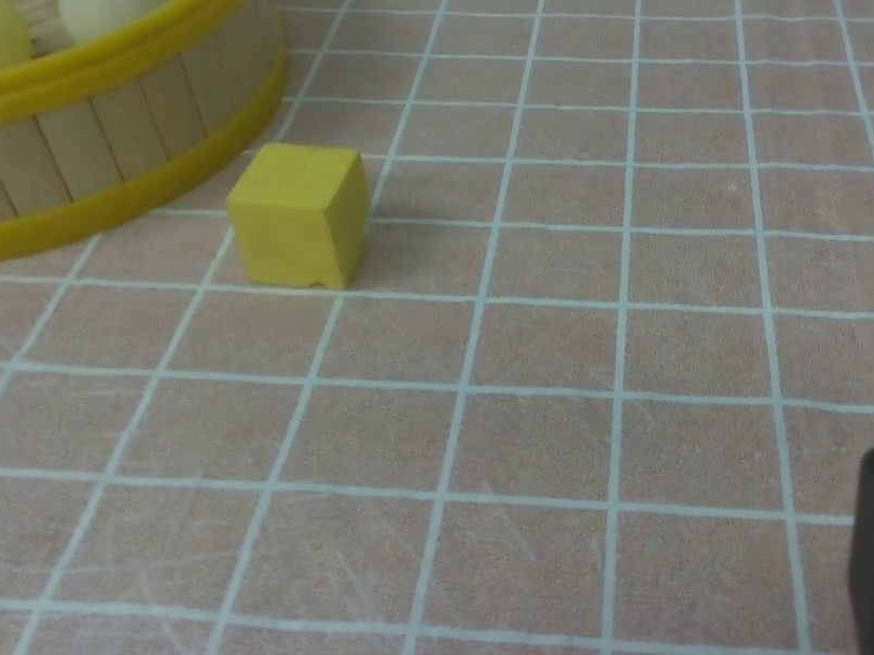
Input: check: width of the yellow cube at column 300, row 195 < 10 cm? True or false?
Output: true
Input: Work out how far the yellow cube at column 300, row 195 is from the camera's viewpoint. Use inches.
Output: Somewhere near 12.6 in.
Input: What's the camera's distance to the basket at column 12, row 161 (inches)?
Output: 13.1 in, roughly.
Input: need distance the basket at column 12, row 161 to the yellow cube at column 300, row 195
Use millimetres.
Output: Best guess: 102 mm.
